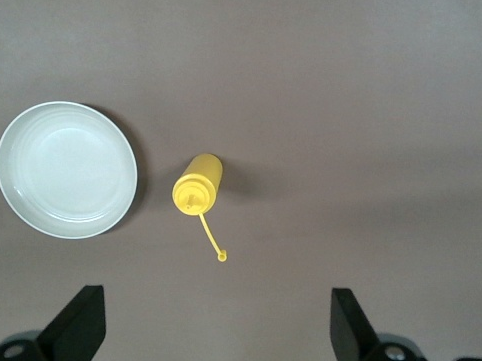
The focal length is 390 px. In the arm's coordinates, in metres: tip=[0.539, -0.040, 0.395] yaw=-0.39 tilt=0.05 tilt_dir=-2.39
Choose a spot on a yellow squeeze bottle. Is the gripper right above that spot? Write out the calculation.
Yellow squeeze bottle: pixel (196, 188)
Spot straight below the gripper: (241, 153)
Error right in the picture ~ -0.046 m
Error up in the picture ~ -0.015 m
Picture right, in the arm's axes = (cos(yaw), sin(yaw)) = (cos(-0.39), sin(-0.39)) = (0.925, -0.380)
Picture up, in the arm's axes = (-sin(yaw), cos(yaw)) = (0.380, 0.925)
Move = error right * picture right + error up * picture up = -0.046 * (0.925, -0.380) + (-0.015) * (0.380, 0.925) = (-0.048, 0.004) m
Target = tip + move = (0.539, -0.040) + (-0.048, 0.004) = (0.491, -0.036) m
Distance to move = sqrt((-0.048)**2 + 0.004**2) = 0.048 m
Lined up (within 0.02 m)? 0.048 >= 0.02, so no
